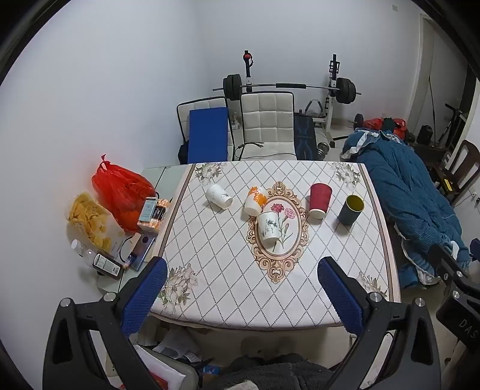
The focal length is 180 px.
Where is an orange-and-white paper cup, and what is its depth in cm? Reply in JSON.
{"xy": [255, 200], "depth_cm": 63.2}
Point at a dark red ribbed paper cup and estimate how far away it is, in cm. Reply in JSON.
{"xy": [319, 200], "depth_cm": 59.9}
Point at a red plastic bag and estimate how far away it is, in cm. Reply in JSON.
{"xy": [120, 192], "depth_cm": 62.1}
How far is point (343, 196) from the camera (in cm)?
67.5
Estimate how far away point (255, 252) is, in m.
0.589
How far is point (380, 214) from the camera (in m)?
0.594
